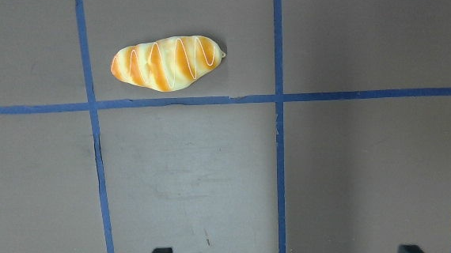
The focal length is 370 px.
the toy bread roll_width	6.0cm.
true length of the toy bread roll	13.5cm.
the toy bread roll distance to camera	43.0cm.
